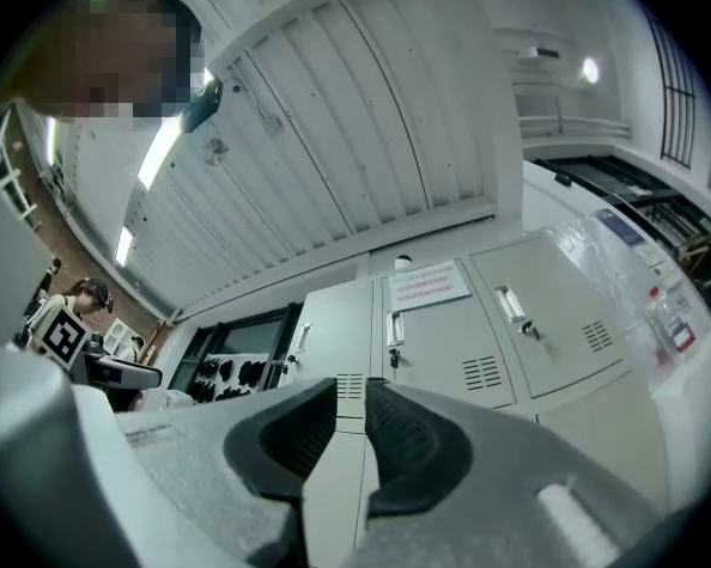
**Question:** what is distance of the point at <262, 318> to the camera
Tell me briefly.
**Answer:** From the lens, the point at <262, 318> is about 2.27 metres away.

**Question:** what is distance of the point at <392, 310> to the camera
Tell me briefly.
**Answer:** From the lens, the point at <392, 310> is about 0.50 metres away.

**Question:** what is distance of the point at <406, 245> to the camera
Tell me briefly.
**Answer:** From the lens, the point at <406, 245> is about 1.47 metres away.

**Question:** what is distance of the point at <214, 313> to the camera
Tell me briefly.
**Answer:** From the lens, the point at <214, 313> is about 2.47 metres away.

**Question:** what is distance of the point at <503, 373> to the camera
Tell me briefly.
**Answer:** From the lens, the point at <503, 373> is about 0.27 metres away.

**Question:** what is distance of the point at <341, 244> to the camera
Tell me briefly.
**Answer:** From the lens, the point at <341, 244> is about 1.72 metres away.

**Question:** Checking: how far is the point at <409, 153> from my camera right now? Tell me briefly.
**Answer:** The distance between the lens and the point at <409, 153> is 1.17 metres.

